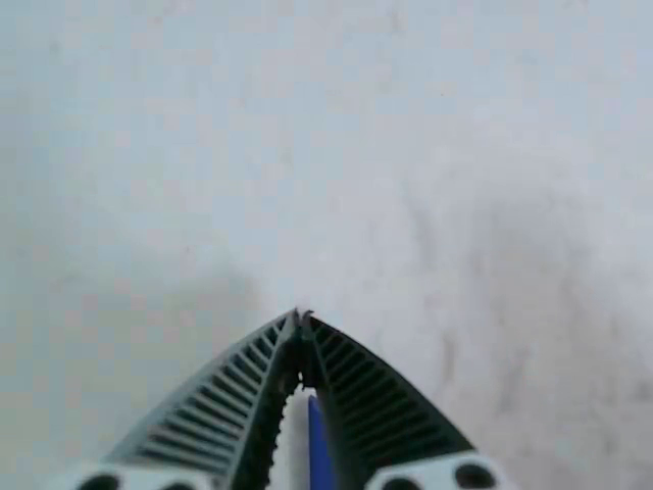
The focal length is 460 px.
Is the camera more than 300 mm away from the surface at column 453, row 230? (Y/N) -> N
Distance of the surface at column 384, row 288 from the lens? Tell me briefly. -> Maybe 148 mm.
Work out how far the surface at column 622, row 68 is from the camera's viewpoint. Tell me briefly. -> Estimated at 167 mm.
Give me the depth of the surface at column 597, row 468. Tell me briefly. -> Depth: 144 mm.
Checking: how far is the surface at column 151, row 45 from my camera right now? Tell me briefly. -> 155 mm, roughly.
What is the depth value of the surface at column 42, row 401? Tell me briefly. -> 136 mm or so.
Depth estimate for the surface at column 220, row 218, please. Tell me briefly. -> I'd estimate 148 mm.
